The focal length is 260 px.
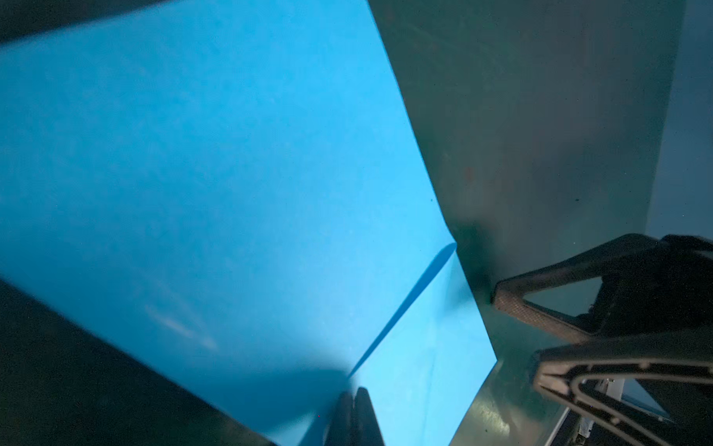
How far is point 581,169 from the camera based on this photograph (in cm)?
20.2

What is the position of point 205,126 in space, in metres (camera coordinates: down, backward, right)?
(-0.020, -0.059, -0.034)

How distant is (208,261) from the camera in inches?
2.49

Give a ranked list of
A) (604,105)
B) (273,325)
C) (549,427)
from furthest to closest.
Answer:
(549,427) > (604,105) > (273,325)

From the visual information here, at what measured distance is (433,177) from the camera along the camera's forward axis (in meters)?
0.105

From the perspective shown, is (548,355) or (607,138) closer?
(548,355)

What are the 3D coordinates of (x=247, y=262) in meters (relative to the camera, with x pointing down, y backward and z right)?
(0.010, -0.069, -0.029)

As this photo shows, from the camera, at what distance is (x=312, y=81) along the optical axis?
71mm

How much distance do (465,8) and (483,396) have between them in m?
0.192

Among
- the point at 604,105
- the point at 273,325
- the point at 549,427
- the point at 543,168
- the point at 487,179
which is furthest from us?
the point at 549,427

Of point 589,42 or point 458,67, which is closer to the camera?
point 458,67

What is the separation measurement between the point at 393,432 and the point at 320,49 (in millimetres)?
138

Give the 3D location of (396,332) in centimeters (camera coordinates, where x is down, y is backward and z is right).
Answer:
(4.2, -10.5, 1.6)

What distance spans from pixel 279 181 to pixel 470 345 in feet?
0.436

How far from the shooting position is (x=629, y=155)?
0.918 feet

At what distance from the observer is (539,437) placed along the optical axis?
0.250 m

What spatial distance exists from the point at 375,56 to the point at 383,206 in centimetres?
4.3

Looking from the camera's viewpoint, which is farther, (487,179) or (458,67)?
(487,179)

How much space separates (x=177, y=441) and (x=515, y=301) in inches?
6.23

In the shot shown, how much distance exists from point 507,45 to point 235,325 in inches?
5.94

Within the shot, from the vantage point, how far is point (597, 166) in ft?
0.736

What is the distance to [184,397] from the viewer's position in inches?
2.50

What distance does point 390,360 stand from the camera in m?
0.105
